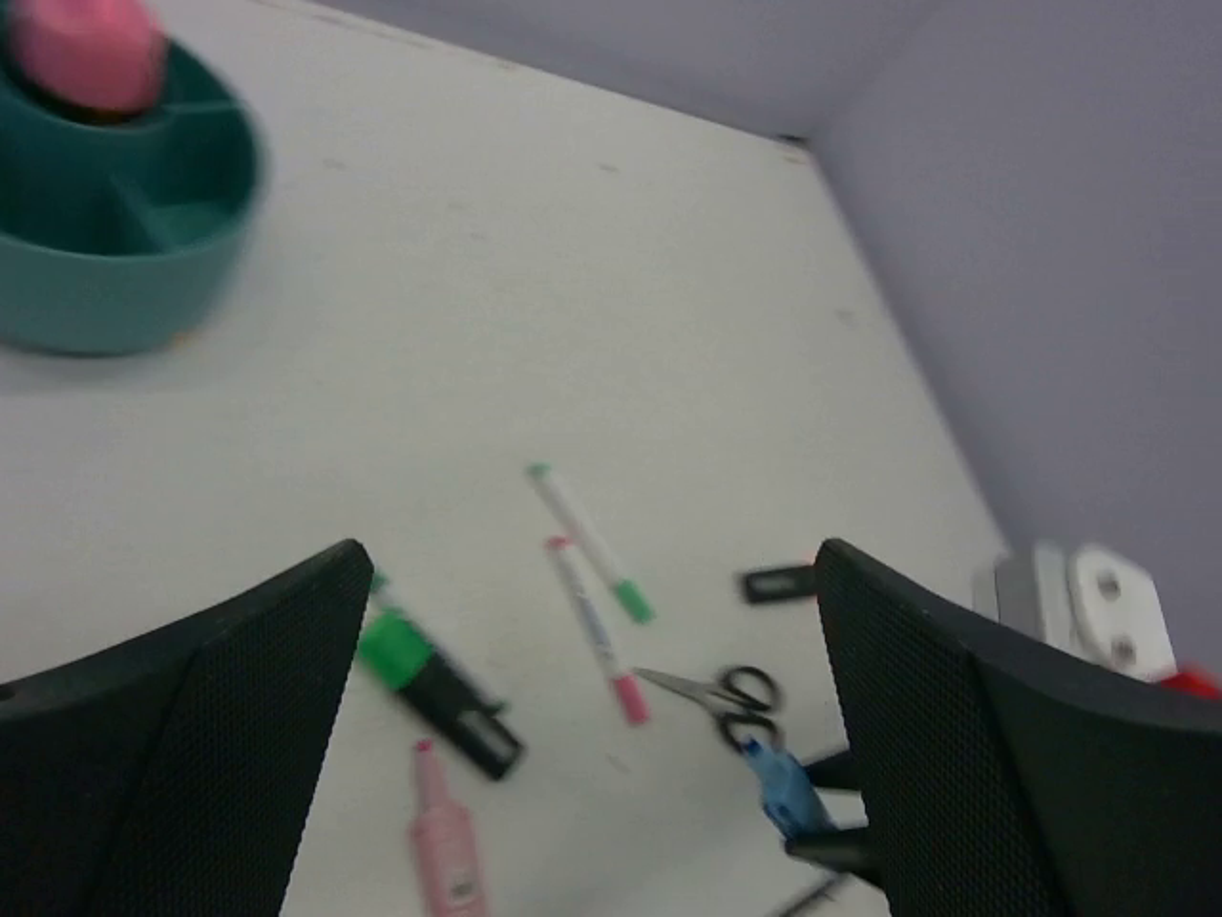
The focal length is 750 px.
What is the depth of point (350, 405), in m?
0.43
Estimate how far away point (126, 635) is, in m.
0.33
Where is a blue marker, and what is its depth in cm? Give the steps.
Location: (791, 801)
Edges: (762, 799), (804, 776)
Apparent span = √((804 − 762)² + (799 − 776)²) = 48 px
Real span ≈ 2.1 cm
Distance = focal length × real span / apparent span = 750 × 2.1 / 48 = 32.8 cm
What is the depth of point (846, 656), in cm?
13.0
